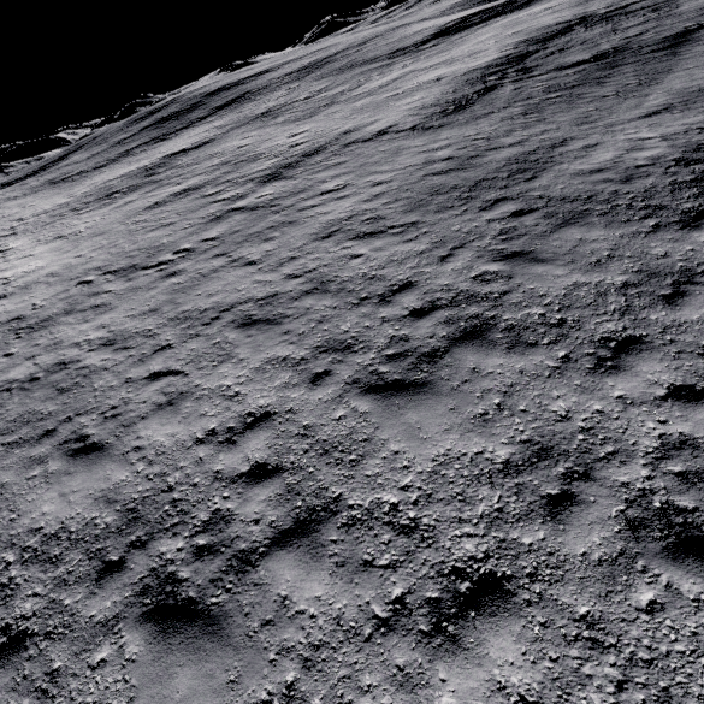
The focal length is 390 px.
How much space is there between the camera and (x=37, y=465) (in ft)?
23.4

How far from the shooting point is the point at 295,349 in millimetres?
7754

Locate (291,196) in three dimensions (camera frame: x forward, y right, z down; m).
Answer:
(15.34, -2.40, -6.16)

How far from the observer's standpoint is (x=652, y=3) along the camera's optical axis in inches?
819

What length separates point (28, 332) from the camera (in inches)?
472

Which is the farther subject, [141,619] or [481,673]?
[141,619]

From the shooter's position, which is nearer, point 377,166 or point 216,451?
point 216,451

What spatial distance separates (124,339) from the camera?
32.8 ft

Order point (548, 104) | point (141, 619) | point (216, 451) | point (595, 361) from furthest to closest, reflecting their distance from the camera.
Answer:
1. point (548, 104)
2. point (216, 451)
3. point (595, 361)
4. point (141, 619)

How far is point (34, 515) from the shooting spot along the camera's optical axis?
6.21m

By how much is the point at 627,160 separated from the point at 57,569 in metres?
14.3

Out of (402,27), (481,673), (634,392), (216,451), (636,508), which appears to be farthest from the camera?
(402,27)

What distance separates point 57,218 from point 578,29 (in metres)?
35.4

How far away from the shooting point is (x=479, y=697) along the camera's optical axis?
11.0ft

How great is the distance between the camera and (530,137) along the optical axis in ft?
41.8

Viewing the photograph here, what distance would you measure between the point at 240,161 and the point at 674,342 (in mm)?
24782

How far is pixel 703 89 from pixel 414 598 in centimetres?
1636

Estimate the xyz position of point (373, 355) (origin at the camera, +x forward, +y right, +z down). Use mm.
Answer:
(6981, 388, 66)

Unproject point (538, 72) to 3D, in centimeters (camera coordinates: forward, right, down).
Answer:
(1784, 849, -1273)

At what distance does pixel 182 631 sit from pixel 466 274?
741cm

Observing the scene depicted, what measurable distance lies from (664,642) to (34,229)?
3640 centimetres

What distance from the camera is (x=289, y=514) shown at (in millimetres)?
5113

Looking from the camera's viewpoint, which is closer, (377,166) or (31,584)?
(31,584)
